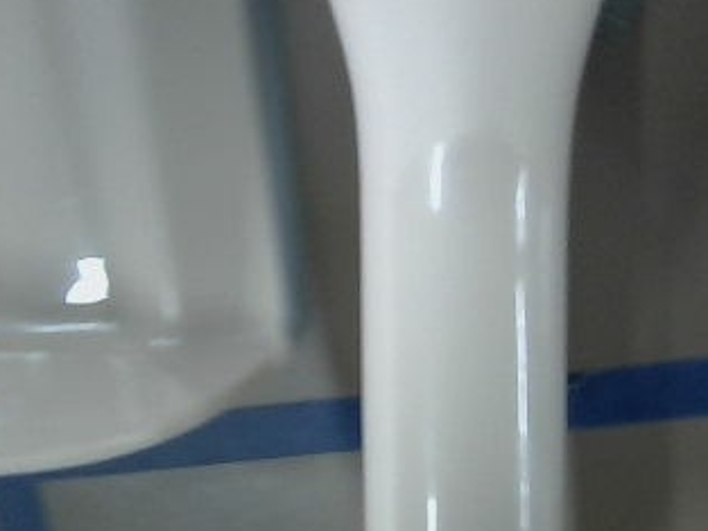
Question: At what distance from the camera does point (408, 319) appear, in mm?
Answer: 113

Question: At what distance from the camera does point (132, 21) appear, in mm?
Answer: 159

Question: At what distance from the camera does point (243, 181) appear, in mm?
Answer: 164

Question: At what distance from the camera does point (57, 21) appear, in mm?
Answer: 159

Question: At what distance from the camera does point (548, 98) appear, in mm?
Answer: 111

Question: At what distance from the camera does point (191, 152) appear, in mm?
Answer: 163

